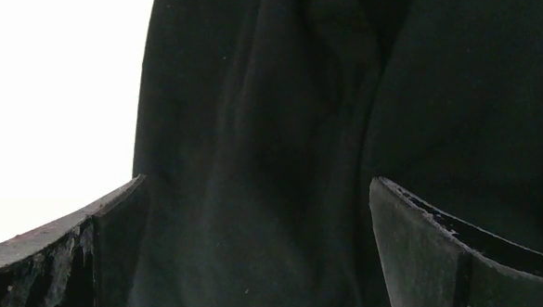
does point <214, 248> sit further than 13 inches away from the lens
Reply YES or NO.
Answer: NO
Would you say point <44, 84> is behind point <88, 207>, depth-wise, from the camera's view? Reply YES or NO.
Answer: YES
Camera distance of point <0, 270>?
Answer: 2.7 inches
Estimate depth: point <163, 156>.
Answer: 8.4 inches
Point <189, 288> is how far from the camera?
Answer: 8.7 inches
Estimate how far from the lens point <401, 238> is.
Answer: 4.6 inches
